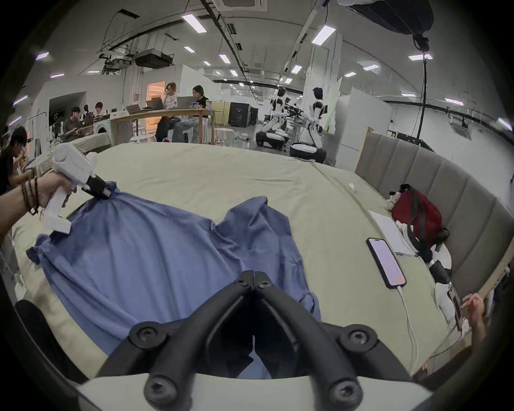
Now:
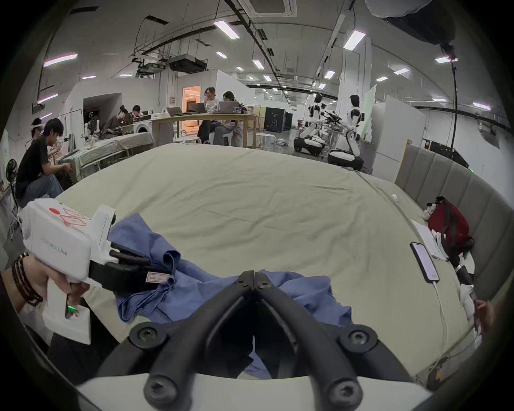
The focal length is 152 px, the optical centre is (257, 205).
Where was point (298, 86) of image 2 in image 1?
[265, 80]
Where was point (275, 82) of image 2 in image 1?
[241, 77]
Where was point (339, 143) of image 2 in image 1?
[302, 136]
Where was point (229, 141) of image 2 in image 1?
[189, 138]
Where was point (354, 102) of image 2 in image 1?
[318, 94]
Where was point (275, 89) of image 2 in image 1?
[241, 84]
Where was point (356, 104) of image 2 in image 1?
[320, 97]
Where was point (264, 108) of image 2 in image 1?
[229, 103]
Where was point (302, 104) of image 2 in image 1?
[268, 99]
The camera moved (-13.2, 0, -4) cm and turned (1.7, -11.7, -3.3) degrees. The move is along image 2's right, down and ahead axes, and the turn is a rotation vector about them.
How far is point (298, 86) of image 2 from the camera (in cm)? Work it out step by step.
In image 1: (265, 80)
Lens distortion: too large to triangulate
Depth by eye ≈ 623.4 cm
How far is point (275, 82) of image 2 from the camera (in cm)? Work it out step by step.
In image 1: (241, 77)
Lens distortion: too large to triangulate
Depth by eye ≈ 631.1 cm
